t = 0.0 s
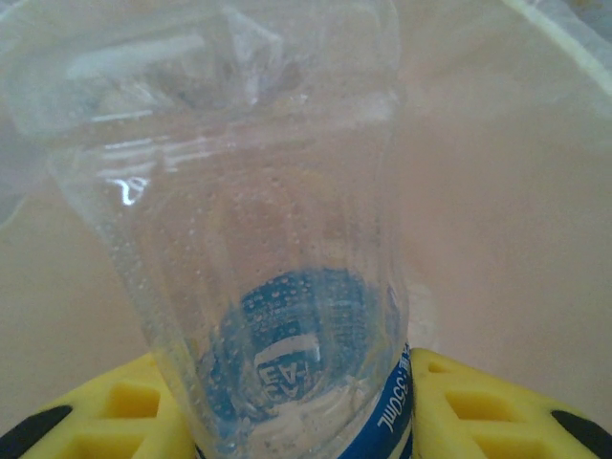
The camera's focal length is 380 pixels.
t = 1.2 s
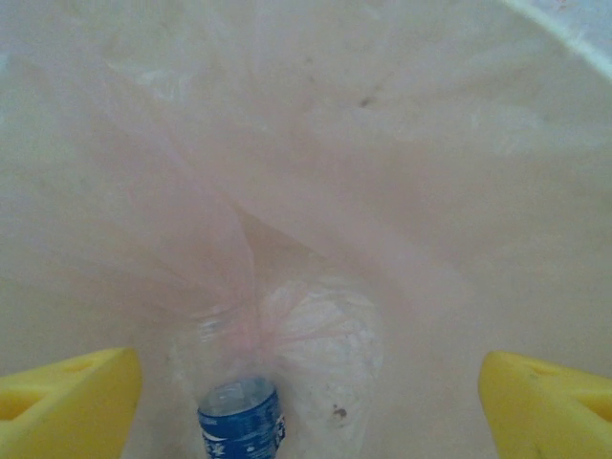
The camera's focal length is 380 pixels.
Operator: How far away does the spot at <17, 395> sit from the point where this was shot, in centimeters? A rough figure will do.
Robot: 7 cm
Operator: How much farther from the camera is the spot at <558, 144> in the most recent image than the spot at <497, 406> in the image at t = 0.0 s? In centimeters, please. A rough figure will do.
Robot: 24 cm
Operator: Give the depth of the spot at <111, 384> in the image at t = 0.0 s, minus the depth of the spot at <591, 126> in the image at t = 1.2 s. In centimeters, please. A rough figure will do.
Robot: -24 cm
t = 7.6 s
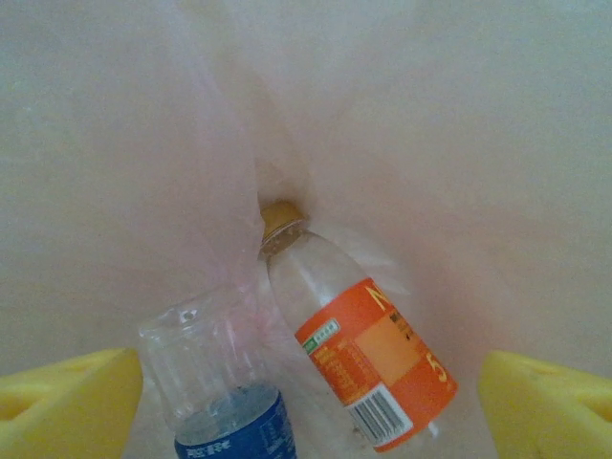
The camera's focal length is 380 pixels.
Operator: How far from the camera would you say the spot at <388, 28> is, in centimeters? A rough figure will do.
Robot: 31 cm
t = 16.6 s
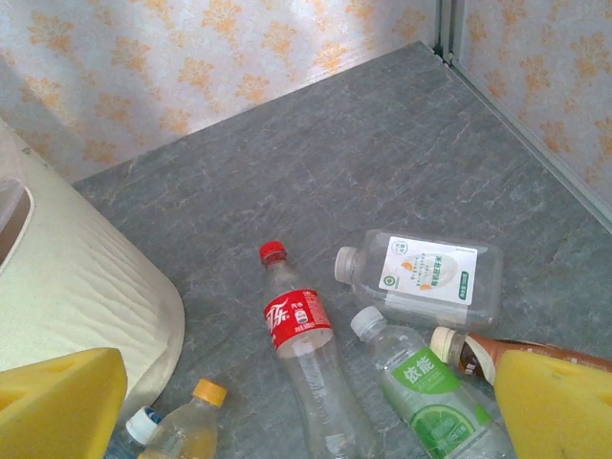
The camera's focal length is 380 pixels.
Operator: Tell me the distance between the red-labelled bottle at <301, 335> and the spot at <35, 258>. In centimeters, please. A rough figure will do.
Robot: 22 cm
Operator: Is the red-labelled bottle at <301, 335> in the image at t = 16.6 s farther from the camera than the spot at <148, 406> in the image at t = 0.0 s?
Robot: Yes
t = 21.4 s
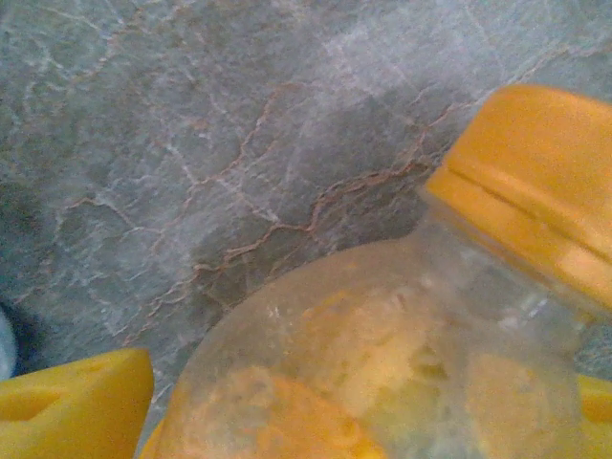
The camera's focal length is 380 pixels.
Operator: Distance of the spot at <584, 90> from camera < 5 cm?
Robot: No
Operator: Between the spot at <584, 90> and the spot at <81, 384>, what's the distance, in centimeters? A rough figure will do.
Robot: 11 cm
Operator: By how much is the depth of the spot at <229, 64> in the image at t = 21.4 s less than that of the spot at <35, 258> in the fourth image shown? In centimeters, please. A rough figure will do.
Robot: 17 cm
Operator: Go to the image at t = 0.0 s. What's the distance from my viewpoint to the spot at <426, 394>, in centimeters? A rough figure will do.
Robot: 7 cm
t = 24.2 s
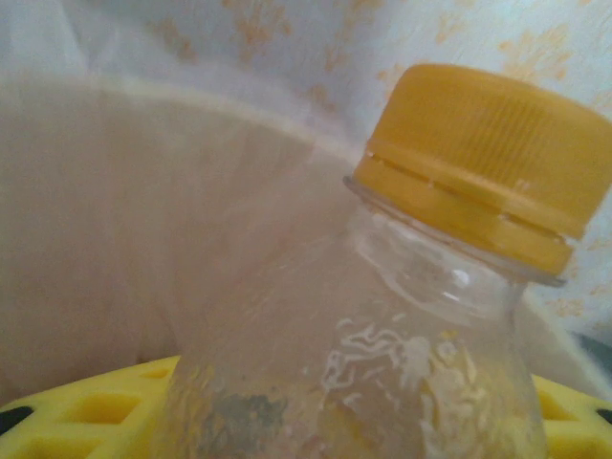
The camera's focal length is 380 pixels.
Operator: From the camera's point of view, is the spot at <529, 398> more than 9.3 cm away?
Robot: No
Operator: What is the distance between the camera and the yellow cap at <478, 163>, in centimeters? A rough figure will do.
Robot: 6 cm
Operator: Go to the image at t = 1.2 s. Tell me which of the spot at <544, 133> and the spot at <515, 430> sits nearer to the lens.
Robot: The spot at <515, 430>
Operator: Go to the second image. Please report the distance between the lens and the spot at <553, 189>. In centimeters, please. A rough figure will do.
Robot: 30 cm
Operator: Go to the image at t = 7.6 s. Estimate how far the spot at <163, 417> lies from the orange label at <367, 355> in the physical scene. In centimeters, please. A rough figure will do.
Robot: 15 cm
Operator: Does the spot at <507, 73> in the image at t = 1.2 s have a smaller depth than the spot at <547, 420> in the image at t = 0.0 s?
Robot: No
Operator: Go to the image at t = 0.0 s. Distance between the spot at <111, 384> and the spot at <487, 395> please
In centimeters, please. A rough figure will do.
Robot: 7 cm
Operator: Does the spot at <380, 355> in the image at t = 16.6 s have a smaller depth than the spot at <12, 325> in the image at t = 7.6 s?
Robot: No
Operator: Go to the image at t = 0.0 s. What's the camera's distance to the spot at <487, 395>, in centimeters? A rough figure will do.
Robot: 7 cm
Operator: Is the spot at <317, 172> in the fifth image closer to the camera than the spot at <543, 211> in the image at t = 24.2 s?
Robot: No
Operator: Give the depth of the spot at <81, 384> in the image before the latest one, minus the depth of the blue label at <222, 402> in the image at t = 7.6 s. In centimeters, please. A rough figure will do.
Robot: -16 cm
